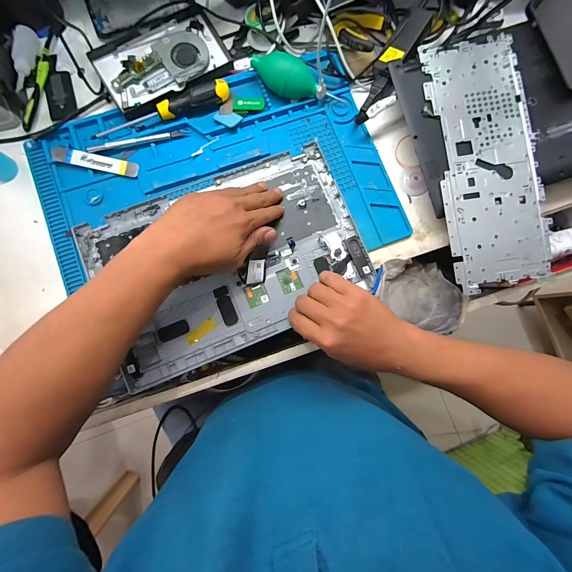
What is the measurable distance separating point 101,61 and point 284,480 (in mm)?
578

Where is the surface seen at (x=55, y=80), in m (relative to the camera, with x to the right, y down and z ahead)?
(-0.335, -0.300, 0.412)

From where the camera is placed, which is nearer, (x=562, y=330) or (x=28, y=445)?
(x=28, y=445)

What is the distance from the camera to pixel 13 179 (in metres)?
0.396

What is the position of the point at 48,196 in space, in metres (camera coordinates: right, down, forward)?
(-0.329, -0.125, 0.394)

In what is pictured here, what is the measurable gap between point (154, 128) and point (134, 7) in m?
0.201

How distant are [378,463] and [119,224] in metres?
0.418

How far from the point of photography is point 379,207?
0.417 metres

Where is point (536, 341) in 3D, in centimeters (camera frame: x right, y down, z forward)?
(103.9, 22.9, 117.7)

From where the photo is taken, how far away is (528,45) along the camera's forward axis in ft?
1.312

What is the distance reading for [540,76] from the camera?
40.5 cm

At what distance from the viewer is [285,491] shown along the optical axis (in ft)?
0.783

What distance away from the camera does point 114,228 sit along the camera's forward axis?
391 millimetres

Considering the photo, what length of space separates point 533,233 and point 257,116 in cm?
41.9

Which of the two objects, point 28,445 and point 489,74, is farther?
point 489,74

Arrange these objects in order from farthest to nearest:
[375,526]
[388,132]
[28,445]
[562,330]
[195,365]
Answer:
[562,330], [388,132], [195,365], [28,445], [375,526]

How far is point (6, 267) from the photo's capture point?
1.243 feet

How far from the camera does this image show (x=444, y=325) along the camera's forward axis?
1.370ft

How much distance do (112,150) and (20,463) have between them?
0.381 m

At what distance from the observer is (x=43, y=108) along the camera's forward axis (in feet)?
1.344

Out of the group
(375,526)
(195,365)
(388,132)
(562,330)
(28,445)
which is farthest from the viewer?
(562,330)

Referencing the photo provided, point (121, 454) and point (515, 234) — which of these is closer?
point (515, 234)

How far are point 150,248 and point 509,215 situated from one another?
45.4 cm
